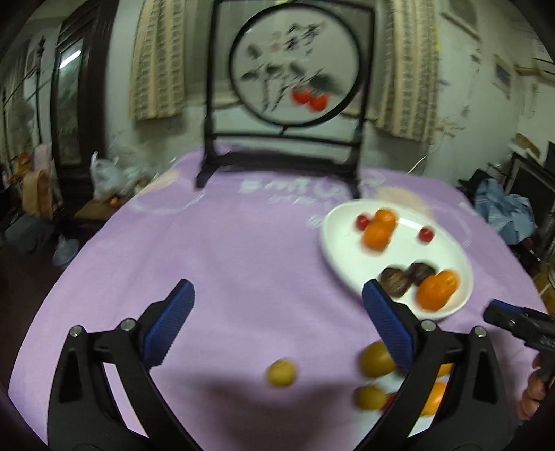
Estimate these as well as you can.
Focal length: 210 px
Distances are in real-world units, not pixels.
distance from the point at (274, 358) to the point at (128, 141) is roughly 145 cm
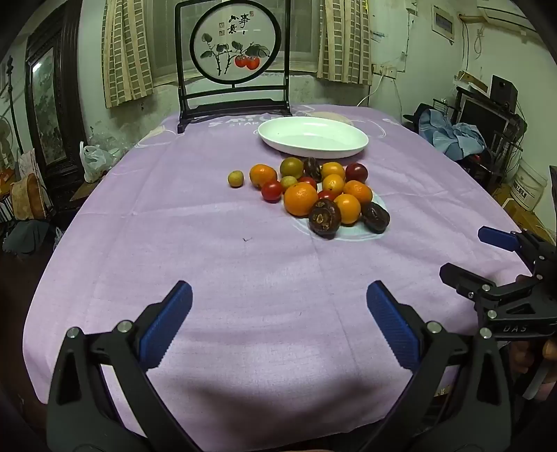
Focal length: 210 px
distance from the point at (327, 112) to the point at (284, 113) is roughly 15 cm
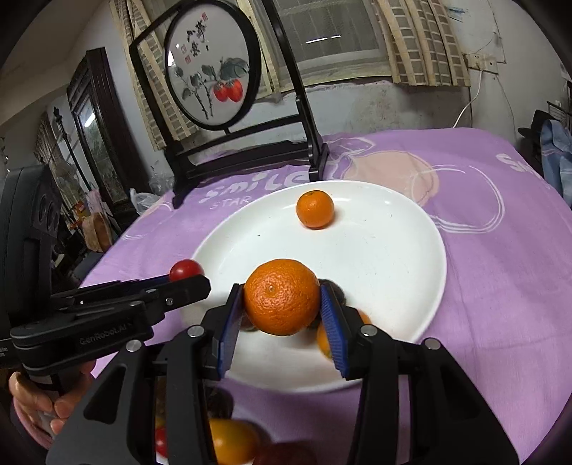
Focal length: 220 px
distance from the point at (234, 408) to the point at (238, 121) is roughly 43 cm
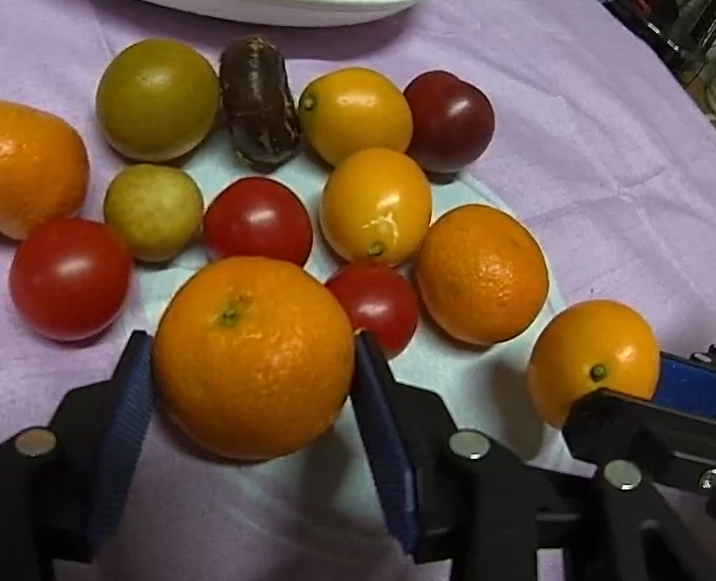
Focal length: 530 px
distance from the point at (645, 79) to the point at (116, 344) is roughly 46 cm
